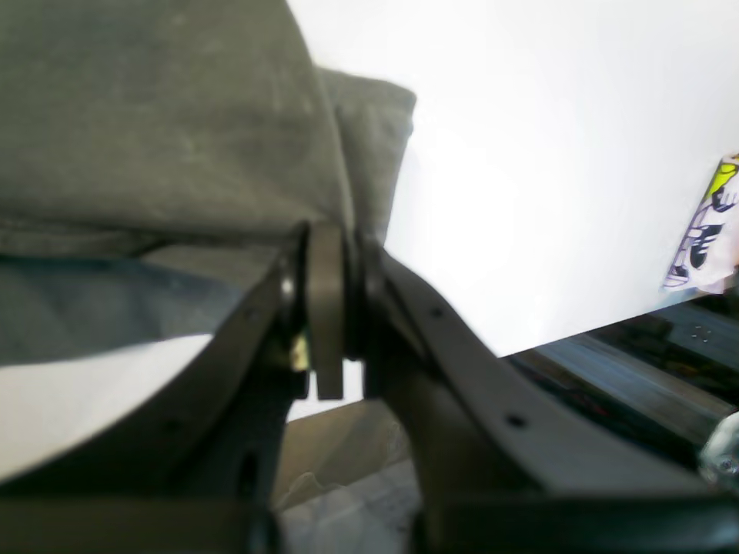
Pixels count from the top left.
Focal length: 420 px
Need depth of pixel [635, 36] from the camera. approx. 40.6 centimeters
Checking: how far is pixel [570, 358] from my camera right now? approx. 81.4 centimeters
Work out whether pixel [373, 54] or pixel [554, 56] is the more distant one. pixel [554, 56]
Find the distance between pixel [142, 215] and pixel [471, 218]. approx. 26.8 centimeters
